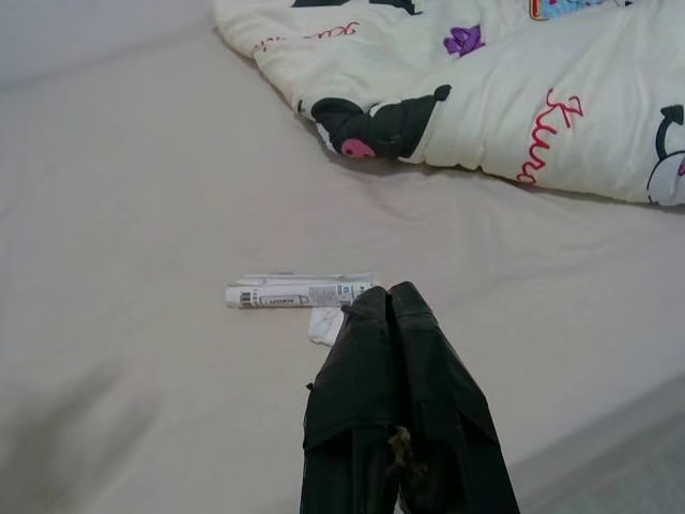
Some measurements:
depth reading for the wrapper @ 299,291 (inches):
15.0
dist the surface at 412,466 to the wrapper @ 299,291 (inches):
12.6
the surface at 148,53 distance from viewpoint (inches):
30.4
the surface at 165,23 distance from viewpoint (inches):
31.0
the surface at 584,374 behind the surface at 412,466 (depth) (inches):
10.2
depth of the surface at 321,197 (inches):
18.4
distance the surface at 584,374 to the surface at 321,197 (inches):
11.5
